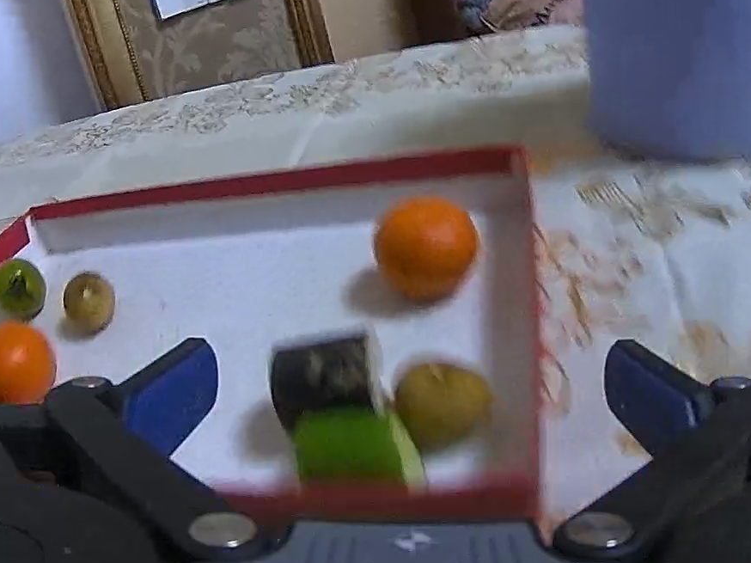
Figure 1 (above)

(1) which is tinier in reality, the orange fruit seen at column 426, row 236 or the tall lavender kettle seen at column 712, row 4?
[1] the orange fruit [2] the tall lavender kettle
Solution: [1] the orange fruit
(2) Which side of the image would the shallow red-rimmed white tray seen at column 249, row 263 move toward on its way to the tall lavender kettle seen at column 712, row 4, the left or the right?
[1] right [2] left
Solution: [1] right
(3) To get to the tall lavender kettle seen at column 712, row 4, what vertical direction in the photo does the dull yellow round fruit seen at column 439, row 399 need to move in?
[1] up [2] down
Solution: [1] up
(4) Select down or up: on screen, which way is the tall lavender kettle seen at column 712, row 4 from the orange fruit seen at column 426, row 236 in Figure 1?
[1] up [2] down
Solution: [1] up
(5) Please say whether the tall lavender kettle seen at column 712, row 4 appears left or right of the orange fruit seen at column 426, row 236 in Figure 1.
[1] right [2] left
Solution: [1] right
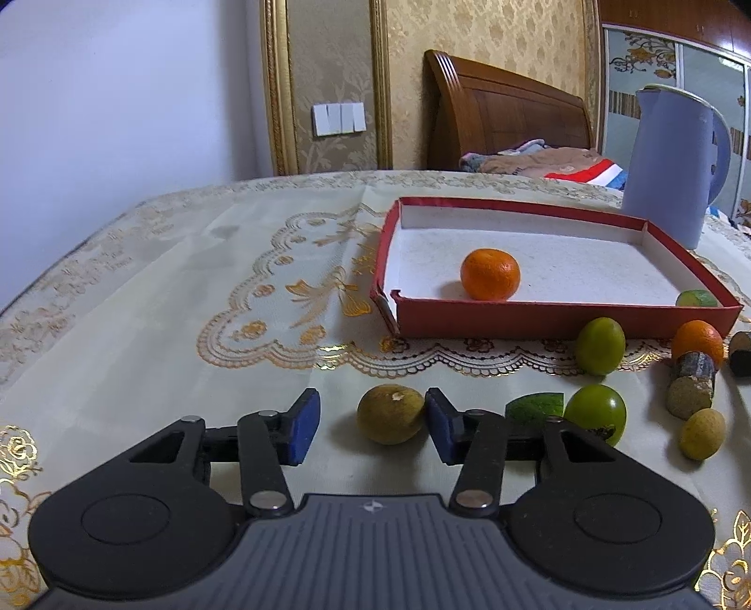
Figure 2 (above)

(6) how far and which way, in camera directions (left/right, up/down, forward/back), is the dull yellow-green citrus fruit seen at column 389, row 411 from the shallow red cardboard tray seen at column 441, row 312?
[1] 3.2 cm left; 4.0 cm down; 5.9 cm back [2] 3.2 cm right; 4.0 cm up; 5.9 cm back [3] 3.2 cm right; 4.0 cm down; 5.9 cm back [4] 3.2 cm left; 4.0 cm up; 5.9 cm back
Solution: [1] 3.2 cm left; 4.0 cm down; 5.9 cm back
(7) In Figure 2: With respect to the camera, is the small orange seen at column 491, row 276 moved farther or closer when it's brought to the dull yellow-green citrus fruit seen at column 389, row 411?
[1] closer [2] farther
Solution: [1] closer
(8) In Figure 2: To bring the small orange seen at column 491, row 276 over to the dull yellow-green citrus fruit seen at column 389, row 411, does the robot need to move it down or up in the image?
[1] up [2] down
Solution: [2] down
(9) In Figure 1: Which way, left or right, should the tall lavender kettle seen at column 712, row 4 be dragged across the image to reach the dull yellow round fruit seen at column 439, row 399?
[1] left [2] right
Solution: [1] left
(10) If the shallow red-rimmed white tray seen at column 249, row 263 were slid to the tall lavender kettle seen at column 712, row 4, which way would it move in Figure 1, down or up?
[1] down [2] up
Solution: [2] up
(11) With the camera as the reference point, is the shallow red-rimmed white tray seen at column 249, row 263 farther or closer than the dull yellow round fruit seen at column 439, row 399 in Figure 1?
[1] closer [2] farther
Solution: [2] farther
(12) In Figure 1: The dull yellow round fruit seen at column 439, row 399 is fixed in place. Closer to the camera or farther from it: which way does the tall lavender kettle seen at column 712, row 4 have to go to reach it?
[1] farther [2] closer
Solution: [2] closer
